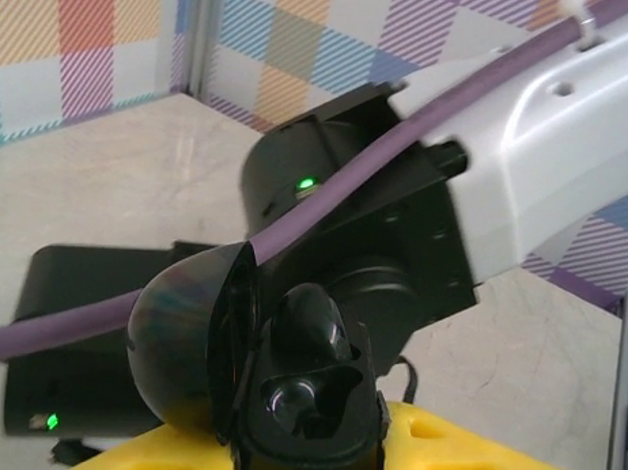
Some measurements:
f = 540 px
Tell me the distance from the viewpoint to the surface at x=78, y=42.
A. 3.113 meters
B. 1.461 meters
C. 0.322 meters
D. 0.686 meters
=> D
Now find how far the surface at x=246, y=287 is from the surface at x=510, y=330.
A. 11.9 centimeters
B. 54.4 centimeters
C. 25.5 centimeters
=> B
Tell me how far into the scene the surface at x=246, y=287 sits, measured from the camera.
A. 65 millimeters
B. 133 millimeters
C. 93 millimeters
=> C
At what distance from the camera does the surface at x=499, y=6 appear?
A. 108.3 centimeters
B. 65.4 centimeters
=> B
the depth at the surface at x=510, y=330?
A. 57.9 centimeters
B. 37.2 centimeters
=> A
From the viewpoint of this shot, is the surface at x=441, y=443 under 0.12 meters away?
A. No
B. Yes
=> B
